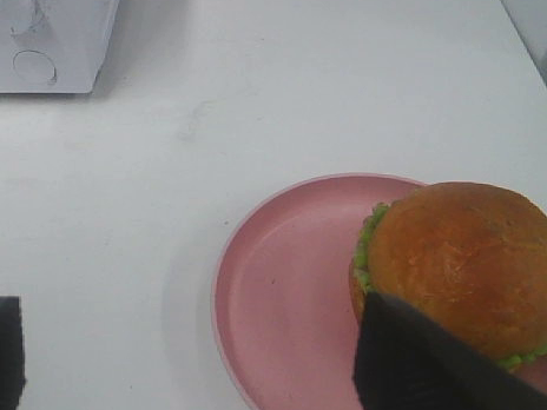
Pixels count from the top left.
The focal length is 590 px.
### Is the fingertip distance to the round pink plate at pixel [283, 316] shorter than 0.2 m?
No.

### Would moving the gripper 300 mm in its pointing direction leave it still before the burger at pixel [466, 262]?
No.

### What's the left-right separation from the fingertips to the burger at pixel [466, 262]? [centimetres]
right 14.2

